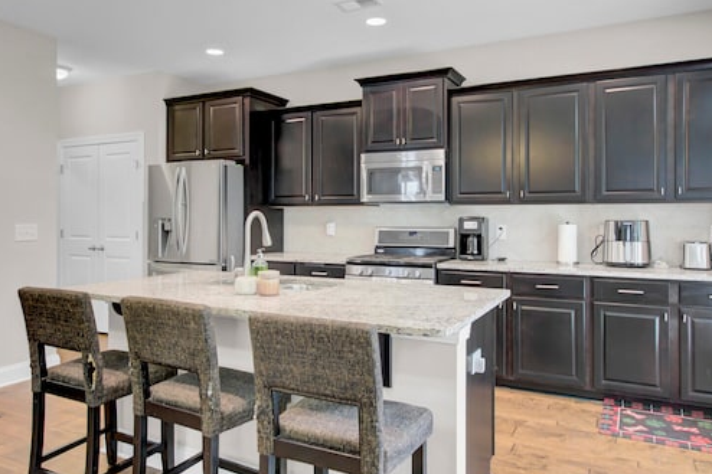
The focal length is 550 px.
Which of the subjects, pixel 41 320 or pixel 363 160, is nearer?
pixel 41 320

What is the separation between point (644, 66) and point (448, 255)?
198 cm

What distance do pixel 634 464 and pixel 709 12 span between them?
10.3 ft

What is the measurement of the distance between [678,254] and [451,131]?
1.87m

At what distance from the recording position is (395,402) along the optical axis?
6.44 ft

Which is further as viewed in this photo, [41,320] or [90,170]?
[90,170]

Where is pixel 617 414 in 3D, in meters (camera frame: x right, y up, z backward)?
(1.67, -1.13, -3.59)

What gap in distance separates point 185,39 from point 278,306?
3.18m

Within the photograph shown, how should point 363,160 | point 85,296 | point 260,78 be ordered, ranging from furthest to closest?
point 260,78 → point 363,160 → point 85,296

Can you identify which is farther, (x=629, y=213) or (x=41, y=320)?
(x=629, y=213)

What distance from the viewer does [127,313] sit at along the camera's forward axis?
195cm

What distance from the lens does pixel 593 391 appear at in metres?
3.79

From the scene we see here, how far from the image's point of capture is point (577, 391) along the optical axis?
3.85 m

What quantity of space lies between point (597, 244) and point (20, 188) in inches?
176

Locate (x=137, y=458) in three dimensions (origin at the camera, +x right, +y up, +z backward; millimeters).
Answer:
(-805, -816, -2013)

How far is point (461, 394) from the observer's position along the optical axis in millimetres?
2071

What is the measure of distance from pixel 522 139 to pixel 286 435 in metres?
3.19

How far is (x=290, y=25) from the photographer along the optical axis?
4094 millimetres

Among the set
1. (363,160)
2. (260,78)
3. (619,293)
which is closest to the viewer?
(619,293)

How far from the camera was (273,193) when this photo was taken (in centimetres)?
528

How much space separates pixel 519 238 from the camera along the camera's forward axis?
14.9ft

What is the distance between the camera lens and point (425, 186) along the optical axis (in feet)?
14.6

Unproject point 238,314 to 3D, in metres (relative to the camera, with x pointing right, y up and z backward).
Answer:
(-0.43, -0.29, -2.02)
